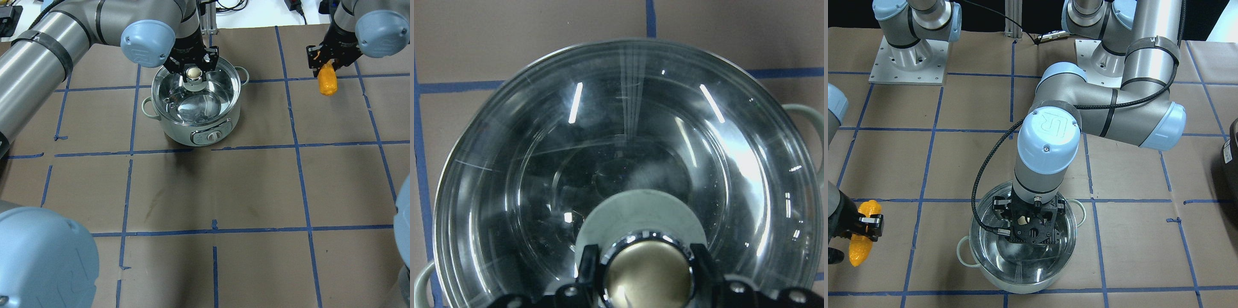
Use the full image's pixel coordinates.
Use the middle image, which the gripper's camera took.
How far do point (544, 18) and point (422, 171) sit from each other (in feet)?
0.66

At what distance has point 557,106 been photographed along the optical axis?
0.667 feet

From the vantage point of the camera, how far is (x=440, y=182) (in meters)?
0.17

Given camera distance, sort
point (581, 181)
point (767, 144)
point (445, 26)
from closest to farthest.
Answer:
point (767, 144)
point (581, 181)
point (445, 26)

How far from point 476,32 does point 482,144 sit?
168 mm

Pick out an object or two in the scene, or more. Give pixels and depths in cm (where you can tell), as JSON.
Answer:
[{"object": "pale round knob", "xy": [648, 279], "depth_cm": 12.7}, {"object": "round clear glass lid", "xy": [625, 135]}]

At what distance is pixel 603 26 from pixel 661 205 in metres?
0.22

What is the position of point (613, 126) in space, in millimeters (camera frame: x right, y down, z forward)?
(-7, -20, 220)

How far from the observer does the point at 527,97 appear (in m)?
0.19

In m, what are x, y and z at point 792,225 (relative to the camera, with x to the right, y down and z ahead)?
(0.114, 0.048, 0.198)

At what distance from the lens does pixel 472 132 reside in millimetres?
179

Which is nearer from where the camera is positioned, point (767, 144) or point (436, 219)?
point (436, 219)

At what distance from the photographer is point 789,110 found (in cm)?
20.1

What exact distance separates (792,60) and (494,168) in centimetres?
31.4

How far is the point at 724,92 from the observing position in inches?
7.59

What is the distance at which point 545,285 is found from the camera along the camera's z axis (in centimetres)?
22.7

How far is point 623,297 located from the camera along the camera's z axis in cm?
12.6

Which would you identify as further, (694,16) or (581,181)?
(694,16)
